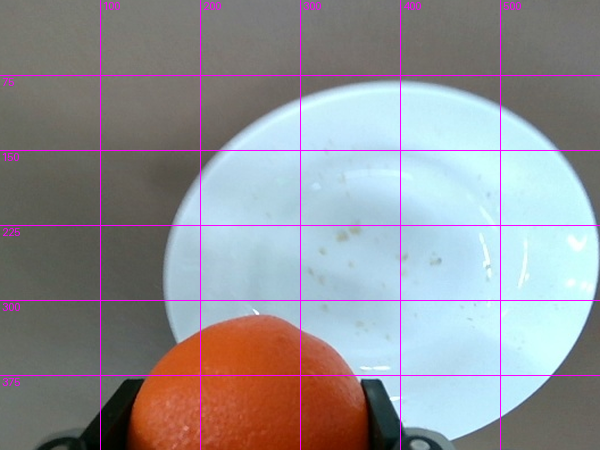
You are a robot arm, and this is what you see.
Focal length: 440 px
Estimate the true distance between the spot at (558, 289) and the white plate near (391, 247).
0.090 m
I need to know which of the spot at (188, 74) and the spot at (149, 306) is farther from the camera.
The spot at (149, 306)
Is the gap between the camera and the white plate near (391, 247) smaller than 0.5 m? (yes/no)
Yes
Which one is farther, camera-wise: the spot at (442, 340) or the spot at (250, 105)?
The spot at (442, 340)
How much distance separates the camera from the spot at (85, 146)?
0.239 m
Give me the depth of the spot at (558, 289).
0.241 m
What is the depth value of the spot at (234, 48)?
0.221 m
